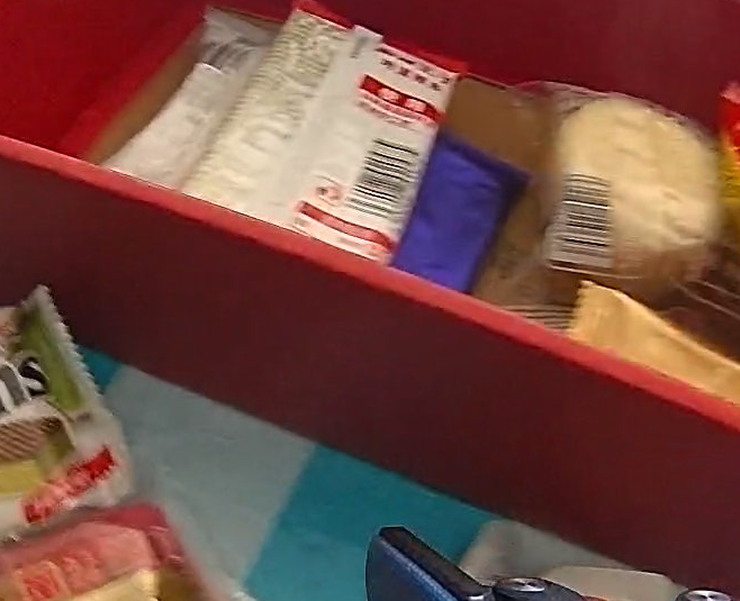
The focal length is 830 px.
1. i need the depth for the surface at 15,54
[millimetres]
226 millimetres
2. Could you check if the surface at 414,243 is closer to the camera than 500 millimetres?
Yes
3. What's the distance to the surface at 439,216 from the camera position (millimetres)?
245 millimetres
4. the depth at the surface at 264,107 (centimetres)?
23.8 centimetres
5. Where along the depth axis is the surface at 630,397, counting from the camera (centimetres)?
15.8 centimetres
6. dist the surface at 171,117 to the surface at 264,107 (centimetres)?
2.9 centimetres
